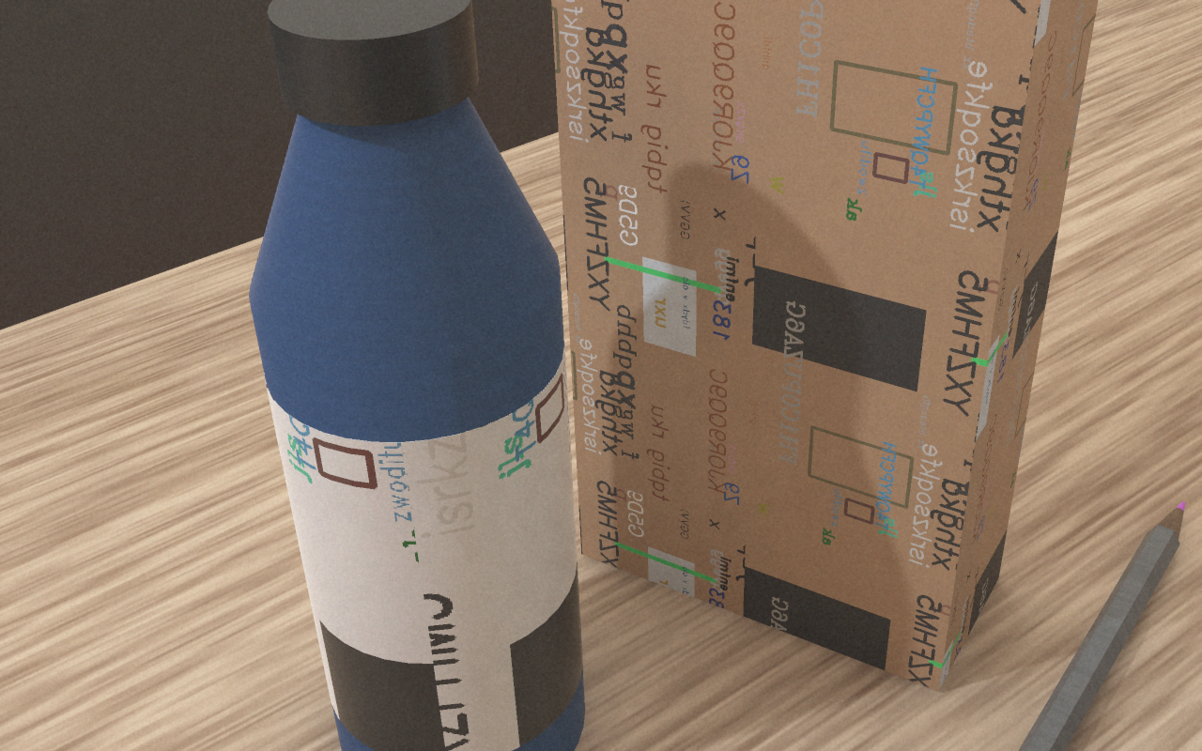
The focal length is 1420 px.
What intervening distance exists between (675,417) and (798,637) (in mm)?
59

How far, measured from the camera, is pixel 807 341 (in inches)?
10.58

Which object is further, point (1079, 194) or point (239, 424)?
point (1079, 194)

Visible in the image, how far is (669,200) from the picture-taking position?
269mm

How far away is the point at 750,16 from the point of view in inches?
9.43

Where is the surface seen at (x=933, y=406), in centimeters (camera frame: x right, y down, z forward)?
(6.1, 0.6, 26.1)

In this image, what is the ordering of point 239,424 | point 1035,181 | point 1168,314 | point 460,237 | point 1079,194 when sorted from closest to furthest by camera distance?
point 460,237, point 1035,181, point 239,424, point 1168,314, point 1079,194

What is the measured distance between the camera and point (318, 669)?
0.310 meters

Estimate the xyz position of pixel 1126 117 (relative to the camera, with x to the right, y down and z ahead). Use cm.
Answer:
(19.4, -9.5, 52.4)

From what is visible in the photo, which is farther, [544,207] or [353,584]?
[544,207]

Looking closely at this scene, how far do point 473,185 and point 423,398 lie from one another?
3.4 cm

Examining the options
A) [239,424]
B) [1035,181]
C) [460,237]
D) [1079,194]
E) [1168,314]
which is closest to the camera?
[460,237]

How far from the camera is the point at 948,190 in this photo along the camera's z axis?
0.777 ft

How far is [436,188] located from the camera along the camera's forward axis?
0.696 feet

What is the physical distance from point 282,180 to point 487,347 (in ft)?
0.136

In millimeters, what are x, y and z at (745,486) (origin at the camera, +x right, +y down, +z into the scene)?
(30, 23, 297)

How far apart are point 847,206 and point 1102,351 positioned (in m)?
0.182

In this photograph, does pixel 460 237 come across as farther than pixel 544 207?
No

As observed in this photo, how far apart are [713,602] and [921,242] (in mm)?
110

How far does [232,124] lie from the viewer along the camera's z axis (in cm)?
56.1

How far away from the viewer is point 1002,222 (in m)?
0.235

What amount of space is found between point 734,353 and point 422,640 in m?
0.083

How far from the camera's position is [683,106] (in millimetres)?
256
